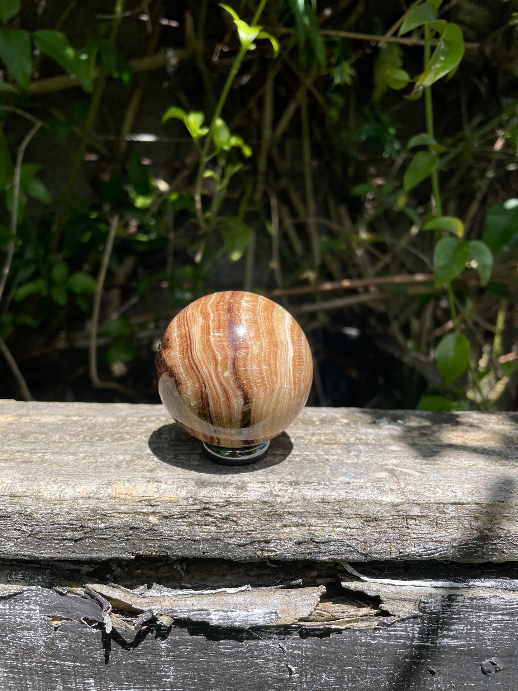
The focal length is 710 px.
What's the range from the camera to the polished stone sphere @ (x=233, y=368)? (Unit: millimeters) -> 312 millimeters
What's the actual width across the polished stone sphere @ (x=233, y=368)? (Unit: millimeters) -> 70 millimeters
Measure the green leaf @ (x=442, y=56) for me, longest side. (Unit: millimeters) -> 41 millimeters
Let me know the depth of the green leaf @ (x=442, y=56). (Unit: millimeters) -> 371 millimeters
